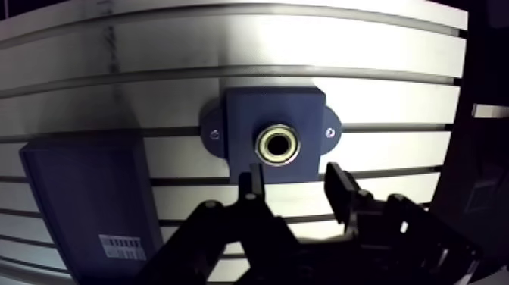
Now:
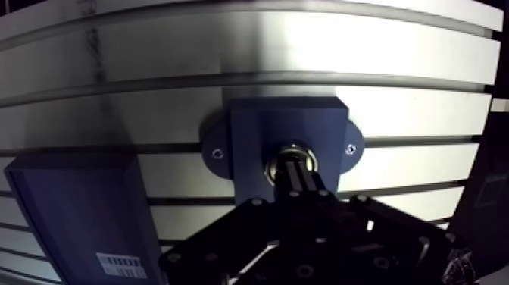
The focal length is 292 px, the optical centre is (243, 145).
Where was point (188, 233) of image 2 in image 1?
[187, 212]
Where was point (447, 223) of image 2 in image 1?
[426, 208]
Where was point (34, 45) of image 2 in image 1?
[54, 39]
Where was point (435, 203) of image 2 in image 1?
[414, 188]
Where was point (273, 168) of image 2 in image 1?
[262, 148]
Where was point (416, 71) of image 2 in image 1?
[387, 65]
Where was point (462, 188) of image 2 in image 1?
[438, 174]
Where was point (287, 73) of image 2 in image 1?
[275, 67]
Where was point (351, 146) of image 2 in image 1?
[330, 130]
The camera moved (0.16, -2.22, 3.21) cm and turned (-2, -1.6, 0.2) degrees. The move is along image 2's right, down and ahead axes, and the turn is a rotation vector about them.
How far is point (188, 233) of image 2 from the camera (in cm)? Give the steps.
Match in image 1: (187, 212)
Lens distortion: small
Without the rotation = (187, 212) rotated by (2, 1.6, -0.2) degrees = (196, 201)
Shift in y = 201 - 233 = -32 px
Pixels from centre = 201 - 145 = 56 px
Depth = (focal length * move down - pixels from centre * move ahead) / shift = (292 * (-2.22) - 56 * 3.21) / (-32) = (-648.24 - 179.76) / (-32) = -828 / (-32) = 25.9 cm
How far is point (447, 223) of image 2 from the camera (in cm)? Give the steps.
Match in image 1: (426, 208)
Lens distortion: too large to triangulate
Estimated depth: about 25.9 cm
